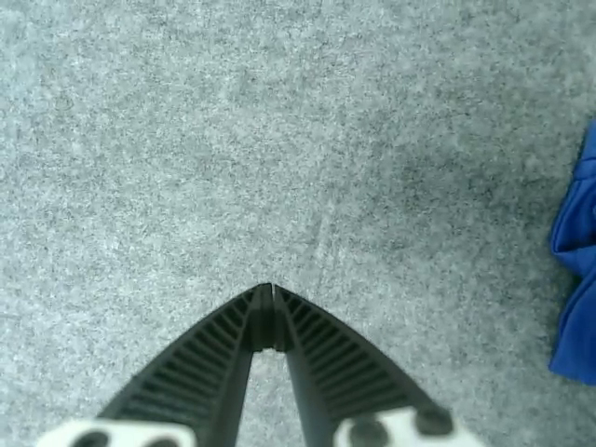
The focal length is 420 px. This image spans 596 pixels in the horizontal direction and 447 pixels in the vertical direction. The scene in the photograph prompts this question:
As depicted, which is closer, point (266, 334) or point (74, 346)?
point (266, 334)

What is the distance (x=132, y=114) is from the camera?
22.5 cm

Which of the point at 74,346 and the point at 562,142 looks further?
the point at 74,346

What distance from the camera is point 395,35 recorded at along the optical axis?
0.210m

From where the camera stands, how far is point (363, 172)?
8.49 inches

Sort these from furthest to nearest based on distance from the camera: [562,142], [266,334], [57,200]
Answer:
[57,200], [562,142], [266,334]

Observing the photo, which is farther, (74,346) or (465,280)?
(74,346)

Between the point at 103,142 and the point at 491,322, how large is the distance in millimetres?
224

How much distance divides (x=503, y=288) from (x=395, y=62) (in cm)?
12.6

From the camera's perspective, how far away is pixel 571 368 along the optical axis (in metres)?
0.204

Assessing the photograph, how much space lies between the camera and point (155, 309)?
23.0cm

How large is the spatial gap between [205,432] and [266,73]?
18.2 centimetres

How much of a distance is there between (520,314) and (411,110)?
0.382ft

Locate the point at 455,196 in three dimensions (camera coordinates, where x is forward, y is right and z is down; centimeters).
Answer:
(21.2, 8.1, -1.4)

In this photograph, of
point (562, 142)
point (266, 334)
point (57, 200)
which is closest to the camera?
point (266, 334)

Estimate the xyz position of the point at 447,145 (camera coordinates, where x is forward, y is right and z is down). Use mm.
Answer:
(211, 76, -39)

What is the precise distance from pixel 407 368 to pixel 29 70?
25.8cm

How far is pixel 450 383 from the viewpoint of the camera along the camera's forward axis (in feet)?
0.714

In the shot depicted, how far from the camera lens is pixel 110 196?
0.751 ft

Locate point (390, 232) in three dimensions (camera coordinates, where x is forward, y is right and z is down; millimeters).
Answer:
(216, 49, 4)

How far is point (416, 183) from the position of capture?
0.214 m

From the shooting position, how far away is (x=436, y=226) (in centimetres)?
21.4

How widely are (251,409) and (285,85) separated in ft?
0.567
